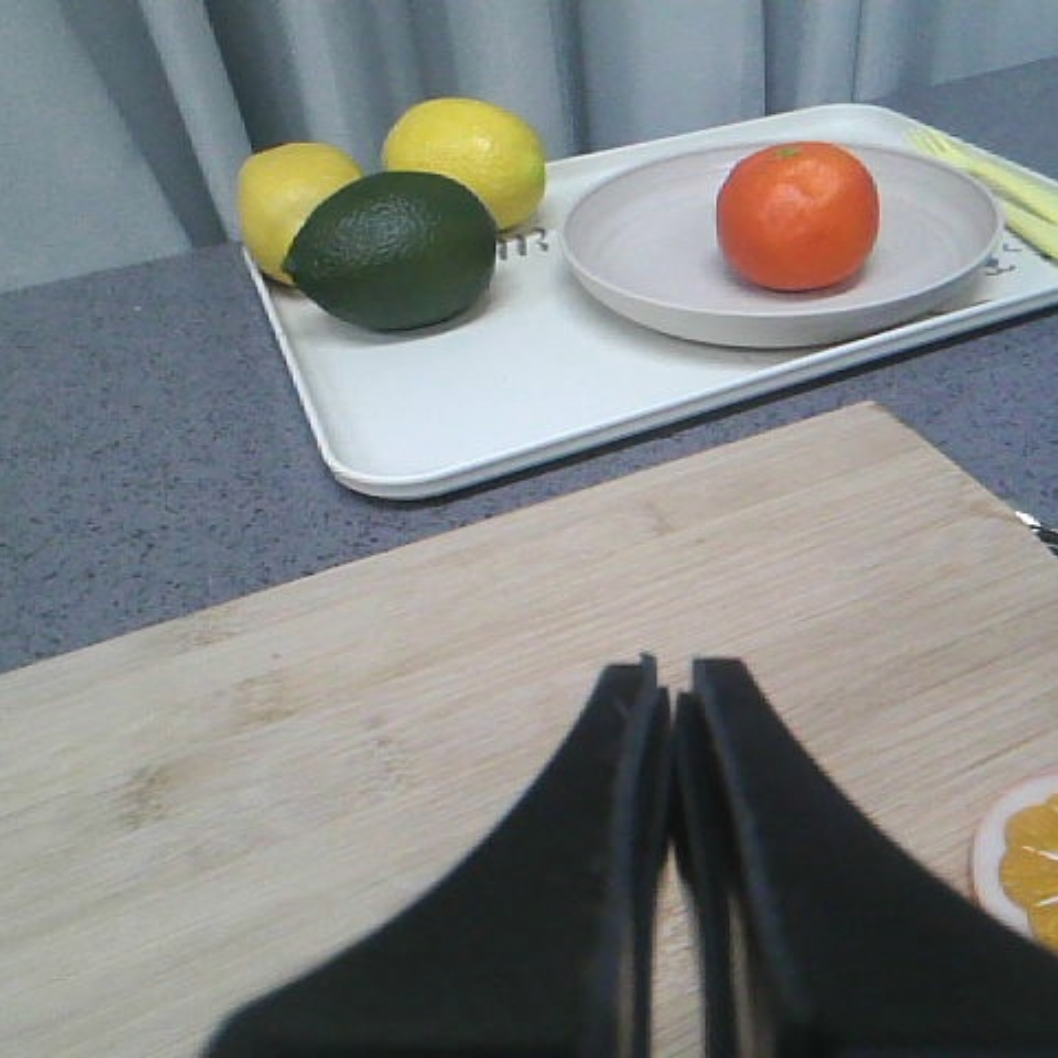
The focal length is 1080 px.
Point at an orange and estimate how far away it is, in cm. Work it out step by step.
Position in the image: (799, 203)
Endpoints: (717, 216), (878, 216)
Size in pixels = 878 - 717 = 161 px
Real size ≈ 6.7 cm
Distance from the camera = focal length · real size / size in pixels = 1080 · 6.7 / 161 = 44.9 cm
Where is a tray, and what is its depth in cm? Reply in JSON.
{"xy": [541, 375], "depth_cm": 43.6}
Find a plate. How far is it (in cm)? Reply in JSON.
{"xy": [638, 236], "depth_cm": 54.4}
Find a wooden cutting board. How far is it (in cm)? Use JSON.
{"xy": [208, 794], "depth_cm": 26.1}
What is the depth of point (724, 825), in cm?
9.2
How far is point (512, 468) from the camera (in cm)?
37.9
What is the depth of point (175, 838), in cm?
25.1
